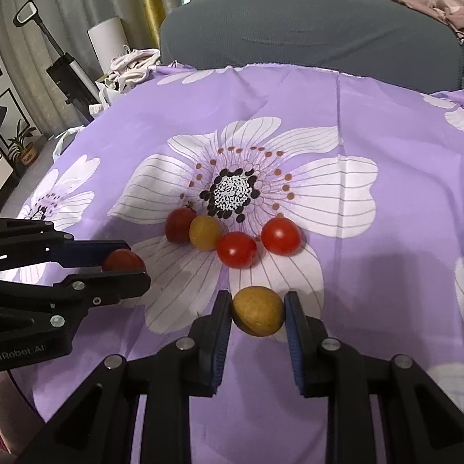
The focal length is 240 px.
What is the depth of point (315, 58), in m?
0.402
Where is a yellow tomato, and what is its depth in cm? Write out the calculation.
Position in the image: (257, 311)
Edges: (257, 286), (257, 337)
Apparent span = 337 − 286 = 51 px
Actual span ≈ 2.4 cm
Depth = focal length × actual span ÷ apparent span = 240 × 2.4 ÷ 51 = 11.3 cm
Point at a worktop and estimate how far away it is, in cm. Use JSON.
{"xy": [396, 264], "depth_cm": 14.5}
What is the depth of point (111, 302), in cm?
11.0
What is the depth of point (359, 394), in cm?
5.3
